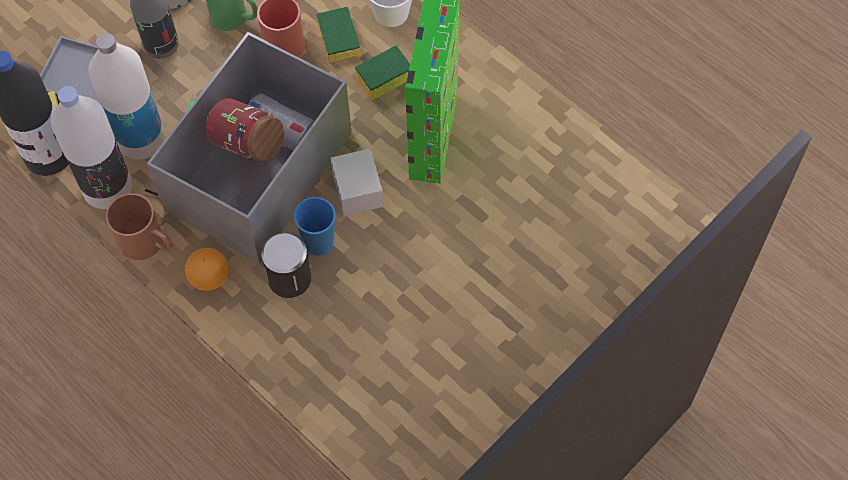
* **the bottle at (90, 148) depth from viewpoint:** 8 ft
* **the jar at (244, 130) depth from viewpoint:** 8 ft
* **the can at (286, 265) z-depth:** 8 ft
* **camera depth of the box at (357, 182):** 8 ft
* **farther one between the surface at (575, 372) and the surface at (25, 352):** the surface at (25, 352)
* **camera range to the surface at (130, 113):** 8 ft
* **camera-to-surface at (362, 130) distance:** 9 ft
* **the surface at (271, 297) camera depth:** 8 ft
